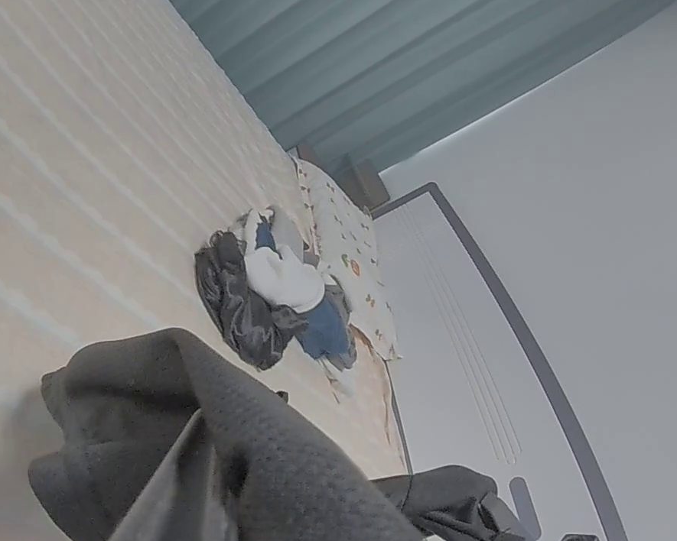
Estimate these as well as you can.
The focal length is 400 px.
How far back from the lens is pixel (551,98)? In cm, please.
Pixel (551,98) sits about 169.7 cm away.
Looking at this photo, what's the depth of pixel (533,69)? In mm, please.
Approximately 1753 mm.
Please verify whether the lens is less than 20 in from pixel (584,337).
no
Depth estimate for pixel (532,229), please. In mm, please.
Somewhere near 1351 mm.
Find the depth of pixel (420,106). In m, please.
I'd estimate 1.805 m.
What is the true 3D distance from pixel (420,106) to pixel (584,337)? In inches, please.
approx 49.1 in
